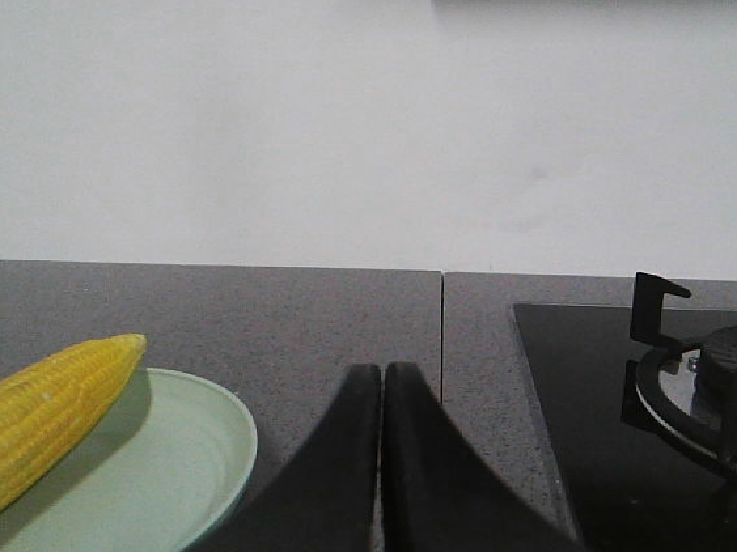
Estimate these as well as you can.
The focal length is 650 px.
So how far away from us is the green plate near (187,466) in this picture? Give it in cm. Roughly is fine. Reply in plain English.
The green plate near (187,466) is at a depth of 32 cm.
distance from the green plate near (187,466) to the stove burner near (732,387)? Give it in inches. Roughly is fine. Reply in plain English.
Going straight from the green plate near (187,466) to the stove burner near (732,387) covers 11 in.
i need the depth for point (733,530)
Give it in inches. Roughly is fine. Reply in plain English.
Point (733,530) has a depth from the camera of 11 in.
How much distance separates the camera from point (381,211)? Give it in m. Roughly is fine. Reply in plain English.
The estimated depth of point (381,211) from the camera is 0.64 m.
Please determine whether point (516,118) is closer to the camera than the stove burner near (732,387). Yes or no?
no
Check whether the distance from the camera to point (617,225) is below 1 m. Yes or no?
yes
